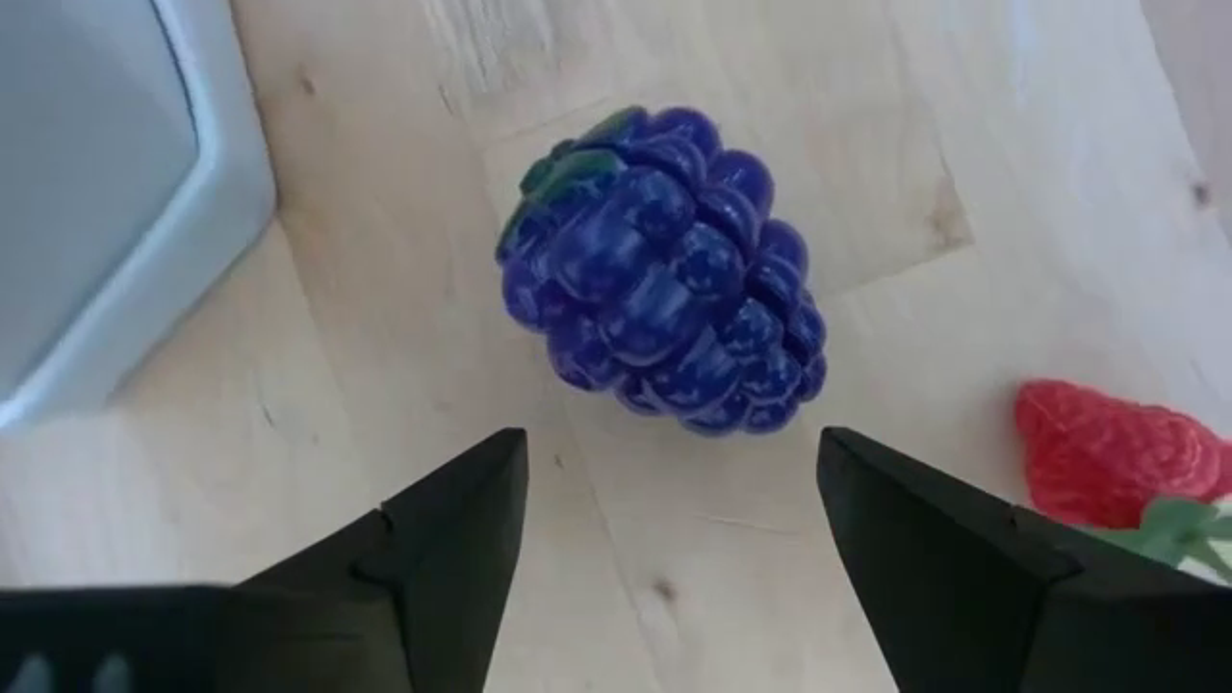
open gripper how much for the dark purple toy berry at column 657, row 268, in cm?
Around 5 cm, I'd say.
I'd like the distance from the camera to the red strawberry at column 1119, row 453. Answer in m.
Roughly 0.10 m from the viewpoint.
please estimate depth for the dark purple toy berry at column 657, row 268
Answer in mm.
Estimated at 97 mm.
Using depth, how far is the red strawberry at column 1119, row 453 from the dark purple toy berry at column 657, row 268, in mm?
About 85 mm.
